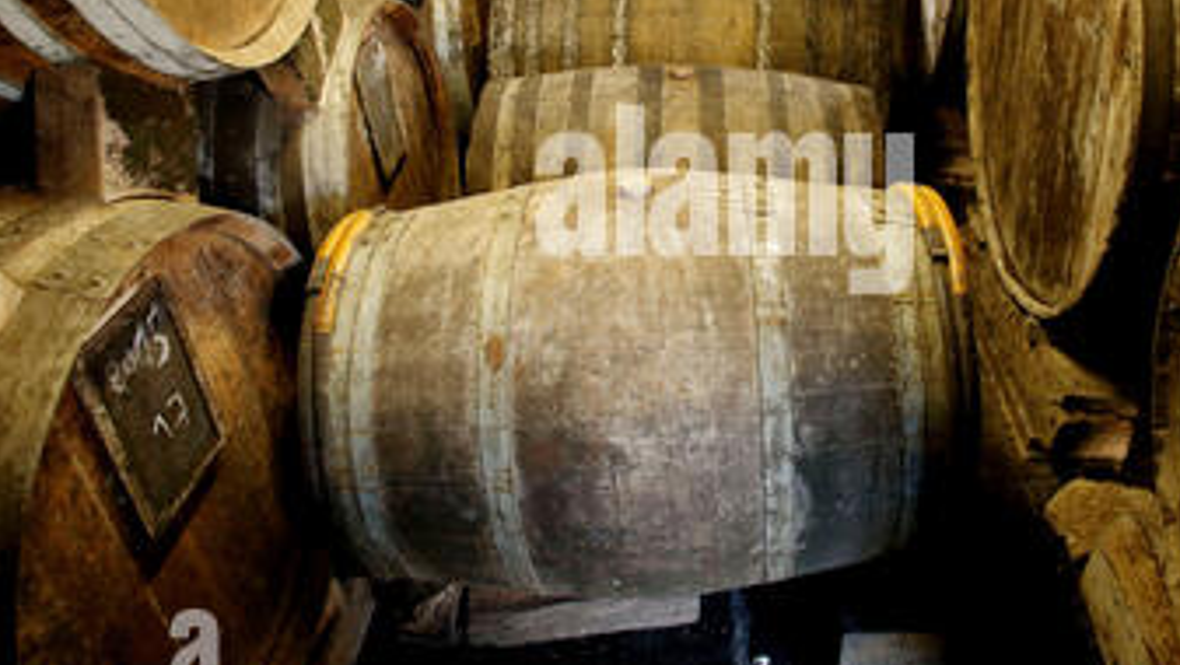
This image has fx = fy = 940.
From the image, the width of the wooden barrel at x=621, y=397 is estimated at 61 centimeters.
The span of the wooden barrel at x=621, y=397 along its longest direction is 93 centimeters.
